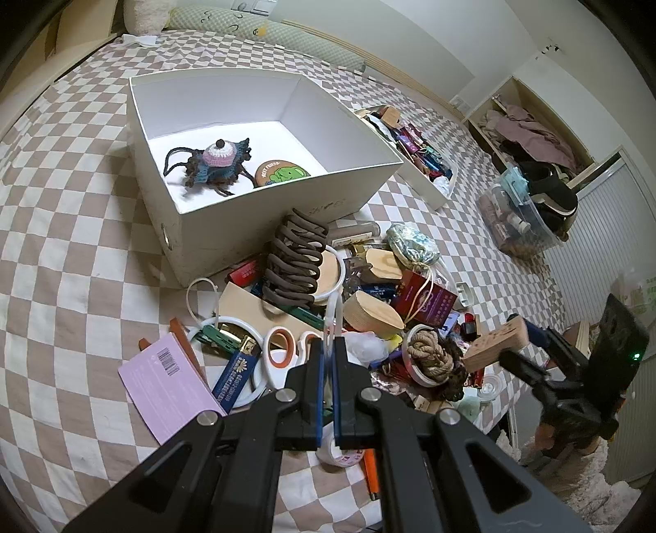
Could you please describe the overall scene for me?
A large pile of mixed small items sits on a bed with a brown-and-white checked cover, next to an open white box holding just a couple of things. Another box full of small items and a clear plastic container are further back. A black gripper reaches in from the bottom, and a second black device is on the right, with a hand near it.
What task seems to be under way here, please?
It looks like small items are being sorted from a cluttered pile into boxes.
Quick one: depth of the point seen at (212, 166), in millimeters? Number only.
259
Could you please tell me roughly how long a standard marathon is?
About 42.2 kilometres (26.2 miles).
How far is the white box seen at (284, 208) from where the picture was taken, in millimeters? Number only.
221
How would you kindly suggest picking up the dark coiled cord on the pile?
Grip it gently around a few of its coils and lift slowly, so it doesn't snag or drag other items along.
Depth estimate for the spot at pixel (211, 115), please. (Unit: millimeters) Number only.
310
